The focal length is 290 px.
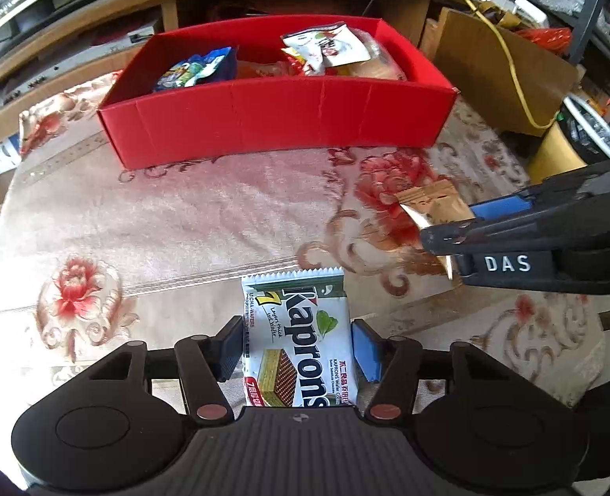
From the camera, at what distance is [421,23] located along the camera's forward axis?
0.400 metres

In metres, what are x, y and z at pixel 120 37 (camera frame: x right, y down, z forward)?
(-0.259, -0.302, 0.275)

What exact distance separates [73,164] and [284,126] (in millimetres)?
219

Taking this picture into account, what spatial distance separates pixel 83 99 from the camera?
0.935 feet

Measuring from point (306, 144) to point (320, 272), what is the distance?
5.06 inches

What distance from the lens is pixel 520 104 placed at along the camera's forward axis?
1.496 feet

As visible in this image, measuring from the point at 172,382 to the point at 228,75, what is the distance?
23.1cm

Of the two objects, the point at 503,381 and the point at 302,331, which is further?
the point at 302,331

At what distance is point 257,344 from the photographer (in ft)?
0.446

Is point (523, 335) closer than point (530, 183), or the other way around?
point (523, 335)

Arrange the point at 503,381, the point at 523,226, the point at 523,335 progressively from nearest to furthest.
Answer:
the point at 503,381, the point at 523,226, the point at 523,335

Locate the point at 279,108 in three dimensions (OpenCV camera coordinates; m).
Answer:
(-0.018, -0.102, 0.198)

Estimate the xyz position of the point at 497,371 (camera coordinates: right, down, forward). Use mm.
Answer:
(59, 37, 70)

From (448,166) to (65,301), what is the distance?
33.8 centimetres

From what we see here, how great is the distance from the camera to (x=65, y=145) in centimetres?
23.9

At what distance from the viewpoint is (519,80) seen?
0.401 metres

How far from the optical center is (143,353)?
8.1 centimetres

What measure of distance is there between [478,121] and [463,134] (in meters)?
0.049

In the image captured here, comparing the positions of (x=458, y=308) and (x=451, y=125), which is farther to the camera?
(x=451, y=125)

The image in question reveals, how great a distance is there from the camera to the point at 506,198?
0.497 feet

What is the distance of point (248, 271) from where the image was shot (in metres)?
0.182

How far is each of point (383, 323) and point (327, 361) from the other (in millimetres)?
56

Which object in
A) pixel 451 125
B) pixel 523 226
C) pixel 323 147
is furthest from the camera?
pixel 451 125
